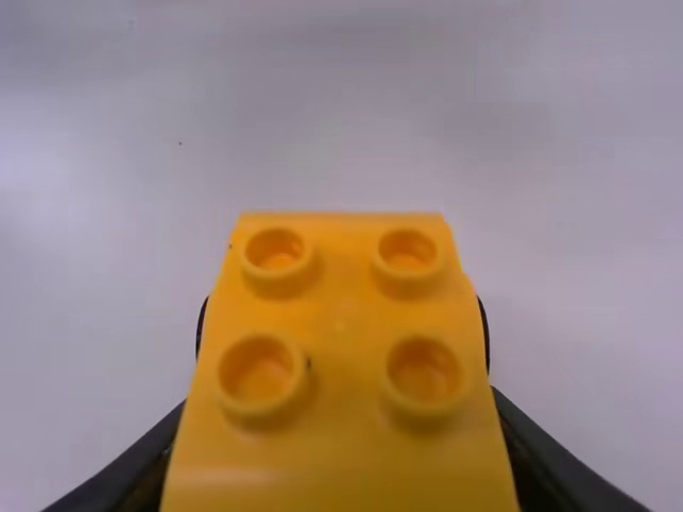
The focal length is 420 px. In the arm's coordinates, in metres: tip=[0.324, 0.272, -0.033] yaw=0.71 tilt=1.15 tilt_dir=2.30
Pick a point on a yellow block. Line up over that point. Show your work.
Yellow block: pixel (339, 397)
Spot straight below the gripper: (345, 414)
Offset right in the image: about 0.000 m
Offset up in the image: about -0.011 m (measured parallel to the ground, though from here the point appears above the landing spot)
Image right, in the arm's axes = (cos(yaw), sin(yaw)) = (cos(0.71), sin(0.71)) = (0.758, 0.652)
Image up, in the arm's axes = (-sin(yaw), cos(yaw)) = (-0.652, 0.758)
Move = offset right * image right + offset up * image up = 0.000 * (0.758, 0.652) + (-0.011) * (-0.652, 0.758) = (0.007, -0.008) m
Goal = tip + move = (0.324, 0.272) + (0.007, -0.008) = (0.331, 0.264) m
Length of the move = sqrt(0.007^2 + (-0.008)^2) = 0.011 m
Lined up before the move (within 0.02 m)? 0.011 < 0.02, so yes
